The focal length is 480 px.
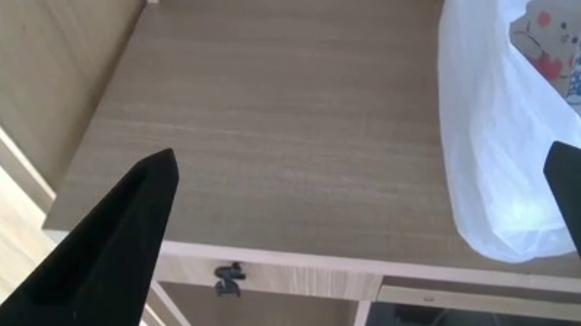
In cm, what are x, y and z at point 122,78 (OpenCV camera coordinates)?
(-18.2, -9.0, 53.3)

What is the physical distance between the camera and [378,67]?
1.766 ft

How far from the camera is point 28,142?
447 mm

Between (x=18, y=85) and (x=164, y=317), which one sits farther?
(x=164, y=317)

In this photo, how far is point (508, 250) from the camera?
328 millimetres

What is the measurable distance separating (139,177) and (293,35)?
1.594 feet

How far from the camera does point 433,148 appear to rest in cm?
47.1

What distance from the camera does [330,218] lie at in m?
0.426

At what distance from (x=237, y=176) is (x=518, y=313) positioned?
0.340 meters

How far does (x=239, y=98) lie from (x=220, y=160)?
80 mm

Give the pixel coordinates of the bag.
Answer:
[549,72]

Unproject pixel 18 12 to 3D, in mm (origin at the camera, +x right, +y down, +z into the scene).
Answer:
(-226, -124, 414)

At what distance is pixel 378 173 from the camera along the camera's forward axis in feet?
1.495

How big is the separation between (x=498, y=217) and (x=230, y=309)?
2.390 feet

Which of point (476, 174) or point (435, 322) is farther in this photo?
point (435, 322)

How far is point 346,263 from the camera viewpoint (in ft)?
1.346

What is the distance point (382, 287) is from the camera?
494 millimetres

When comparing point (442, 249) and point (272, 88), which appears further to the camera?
point (272, 88)
